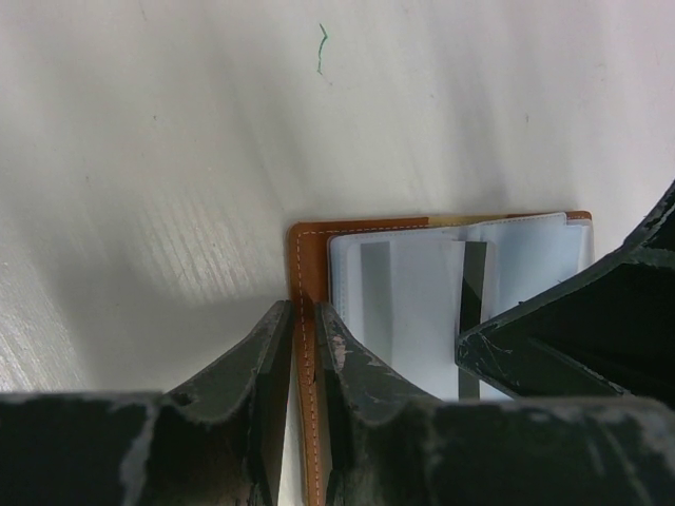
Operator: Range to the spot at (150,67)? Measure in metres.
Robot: 0.122 m
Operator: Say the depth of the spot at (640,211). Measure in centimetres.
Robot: 24.5 cm
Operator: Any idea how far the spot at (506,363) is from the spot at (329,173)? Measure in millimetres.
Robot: 88 mm
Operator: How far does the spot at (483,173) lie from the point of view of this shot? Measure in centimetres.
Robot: 18.8 cm
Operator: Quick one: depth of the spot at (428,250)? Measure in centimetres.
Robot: 16.9 cm
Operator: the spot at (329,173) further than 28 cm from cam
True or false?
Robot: false
